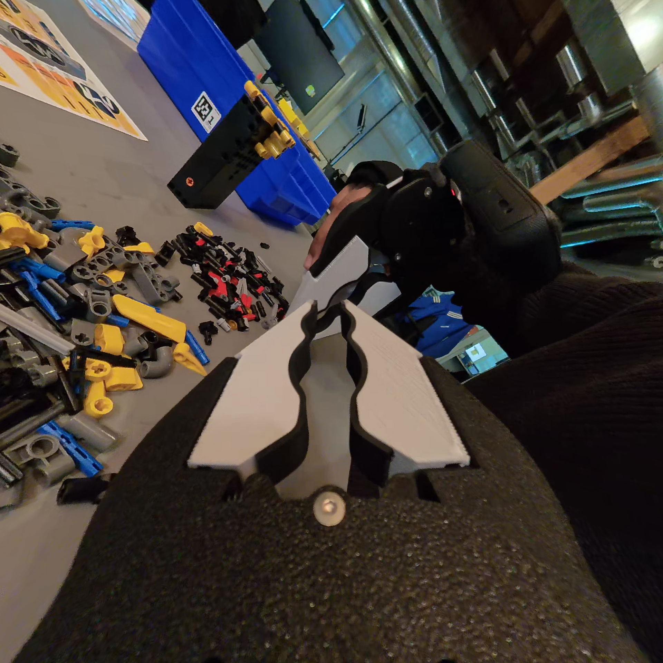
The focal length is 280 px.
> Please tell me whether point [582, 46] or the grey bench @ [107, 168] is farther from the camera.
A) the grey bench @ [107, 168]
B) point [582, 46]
B
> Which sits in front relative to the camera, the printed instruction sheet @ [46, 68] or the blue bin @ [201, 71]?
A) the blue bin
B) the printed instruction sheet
B
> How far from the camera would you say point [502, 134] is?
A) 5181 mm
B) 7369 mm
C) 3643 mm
C
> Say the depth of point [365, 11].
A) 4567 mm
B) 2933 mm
A
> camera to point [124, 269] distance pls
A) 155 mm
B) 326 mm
A
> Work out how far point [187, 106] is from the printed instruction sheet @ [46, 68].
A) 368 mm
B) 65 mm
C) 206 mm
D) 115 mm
C
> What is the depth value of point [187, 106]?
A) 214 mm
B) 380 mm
B
